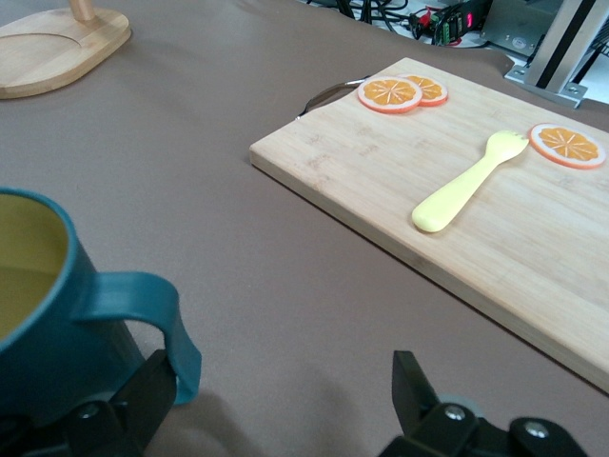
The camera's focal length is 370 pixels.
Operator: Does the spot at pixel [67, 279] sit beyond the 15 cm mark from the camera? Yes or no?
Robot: no
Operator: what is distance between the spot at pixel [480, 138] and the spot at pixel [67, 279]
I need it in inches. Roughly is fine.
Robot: 12 in
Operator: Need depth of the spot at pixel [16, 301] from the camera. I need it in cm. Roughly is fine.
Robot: 16 cm
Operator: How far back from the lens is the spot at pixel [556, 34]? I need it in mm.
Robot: 360 mm
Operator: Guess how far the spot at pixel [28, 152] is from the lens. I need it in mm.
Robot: 294 mm
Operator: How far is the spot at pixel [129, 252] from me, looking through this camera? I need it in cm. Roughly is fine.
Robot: 23 cm
